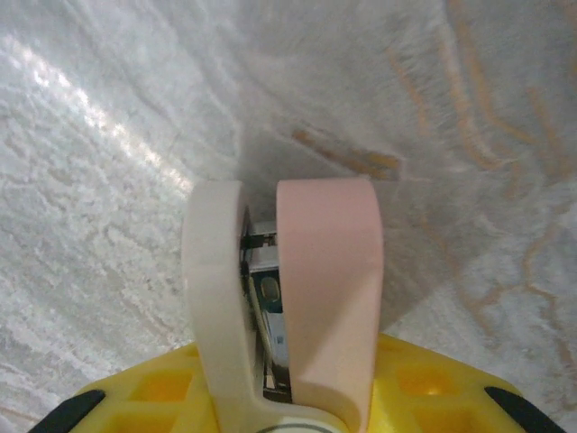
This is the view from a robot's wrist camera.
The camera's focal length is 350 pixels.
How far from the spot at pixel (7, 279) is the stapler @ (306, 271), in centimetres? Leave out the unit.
8.3
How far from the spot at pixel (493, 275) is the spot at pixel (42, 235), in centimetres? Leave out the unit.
10.9
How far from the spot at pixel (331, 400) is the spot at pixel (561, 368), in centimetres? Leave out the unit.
7.6
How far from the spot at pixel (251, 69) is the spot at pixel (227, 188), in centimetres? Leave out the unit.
2.4
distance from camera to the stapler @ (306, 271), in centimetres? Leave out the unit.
5.4
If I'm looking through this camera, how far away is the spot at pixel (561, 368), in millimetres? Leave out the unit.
97
